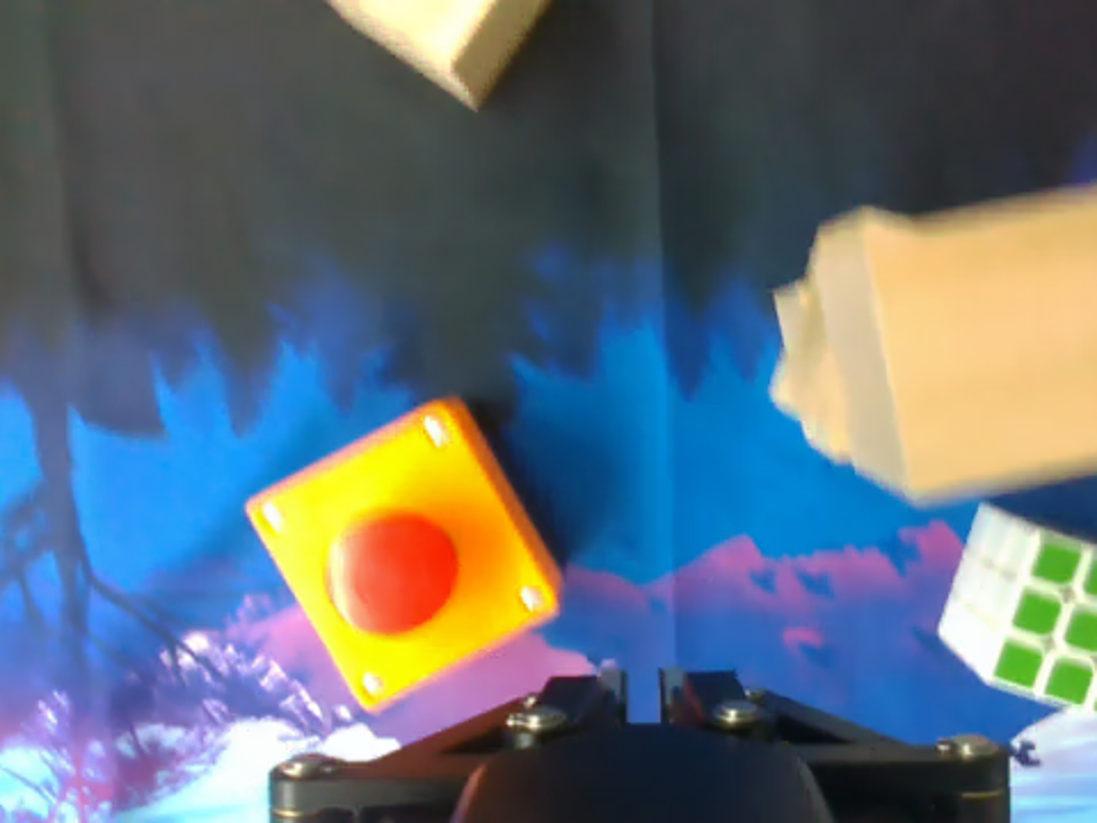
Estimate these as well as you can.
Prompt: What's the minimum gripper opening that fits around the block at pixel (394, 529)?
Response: 7.6 cm

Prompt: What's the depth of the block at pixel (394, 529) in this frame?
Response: 31.0 cm

